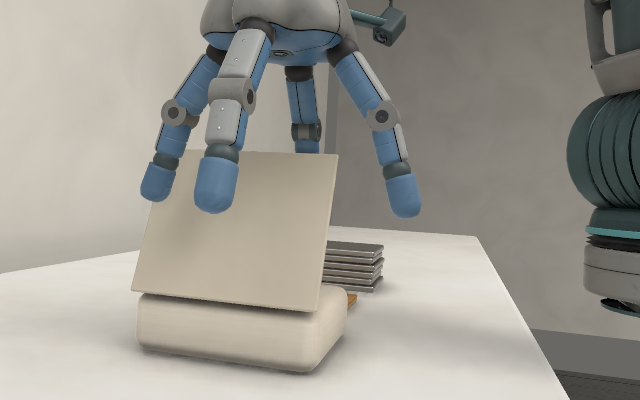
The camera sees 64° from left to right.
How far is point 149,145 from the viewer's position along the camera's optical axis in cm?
129.4

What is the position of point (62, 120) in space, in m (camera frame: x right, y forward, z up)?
(-0.501, 1.005, 0.155)

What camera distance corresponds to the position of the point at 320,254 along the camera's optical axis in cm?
40.0

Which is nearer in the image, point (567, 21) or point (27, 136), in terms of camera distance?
point (27, 136)

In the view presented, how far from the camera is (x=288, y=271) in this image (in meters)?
0.401

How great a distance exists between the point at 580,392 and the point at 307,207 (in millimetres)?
3041

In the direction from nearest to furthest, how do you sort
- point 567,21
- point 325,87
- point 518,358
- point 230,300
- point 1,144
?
point 230,300, point 518,358, point 1,144, point 325,87, point 567,21

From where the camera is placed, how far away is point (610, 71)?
17.50 inches

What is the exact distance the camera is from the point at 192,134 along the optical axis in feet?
4.925

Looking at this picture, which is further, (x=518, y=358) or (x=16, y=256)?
(x=16, y=256)

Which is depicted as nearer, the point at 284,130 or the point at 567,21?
the point at 284,130

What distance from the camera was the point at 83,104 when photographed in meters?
1.059

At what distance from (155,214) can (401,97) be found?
4.243 meters

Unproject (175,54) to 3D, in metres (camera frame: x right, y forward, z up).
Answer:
(-0.388, 1.387, 0.390)

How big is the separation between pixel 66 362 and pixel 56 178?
0.699m

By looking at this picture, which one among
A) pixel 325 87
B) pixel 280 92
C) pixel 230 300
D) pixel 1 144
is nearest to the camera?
pixel 230 300

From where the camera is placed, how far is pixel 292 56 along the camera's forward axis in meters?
0.374

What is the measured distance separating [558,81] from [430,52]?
3.478 feet

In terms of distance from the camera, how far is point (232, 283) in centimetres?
40.8

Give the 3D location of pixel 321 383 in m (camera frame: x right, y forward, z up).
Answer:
(0.001, 0.382, -0.136)

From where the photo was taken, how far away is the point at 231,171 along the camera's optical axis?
0.275 meters

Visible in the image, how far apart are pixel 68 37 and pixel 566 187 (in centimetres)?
402.9

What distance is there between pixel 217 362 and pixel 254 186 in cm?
14.6
